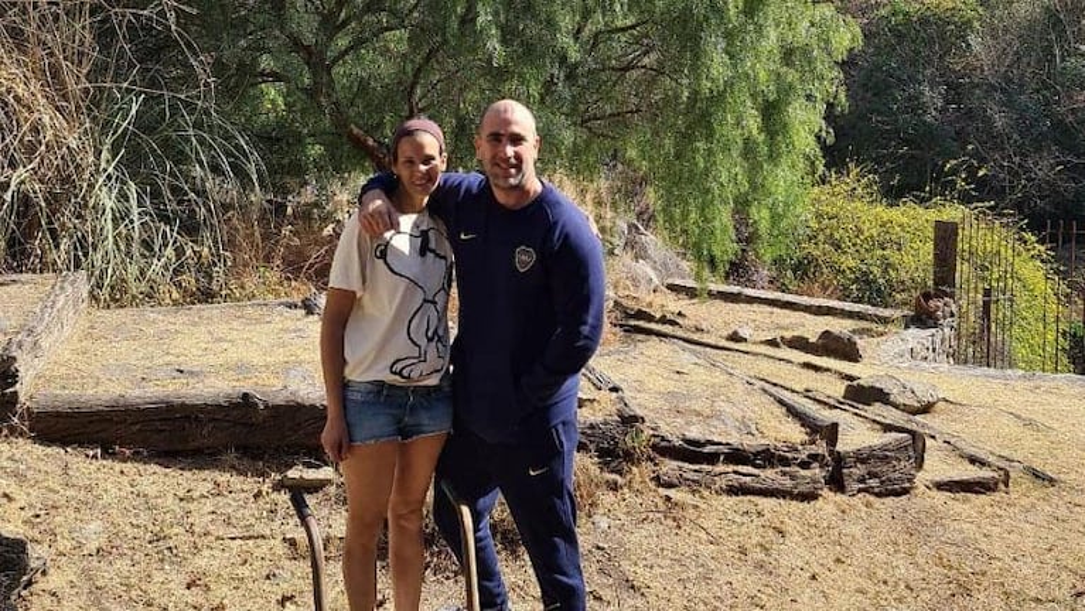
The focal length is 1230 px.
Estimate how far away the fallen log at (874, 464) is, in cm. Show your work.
Edges: (831, 469), (919, 469)
Physical size ≈ 39.1 cm
Size in the image = 919 - 831 = 88 px
Distance from the camera = focal length × physical size / size in the image = 1230 × 39.1 / 88 = 546.5 cm
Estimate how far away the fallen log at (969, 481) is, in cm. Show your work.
Edges: (930, 487), (1003, 480)
Physical size ≈ 34.2 cm
Size in the image = √((1003 - 930)² + (487 - 480)²) = 73 px
Distance from the camera = focal length × physical size / size in the image = 1230 × 34.2 / 73 = 576.2 cm
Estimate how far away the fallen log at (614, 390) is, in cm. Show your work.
Edges: (590, 364), (641, 424)
Physical size ≈ 35.1 cm
Size in the image = √((641 - 590)² + (424 - 364)²) = 79 px
Distance from the camera = focal length × physical size / size in the image = 1230 × 35.1 / 79 = 546.5 cm
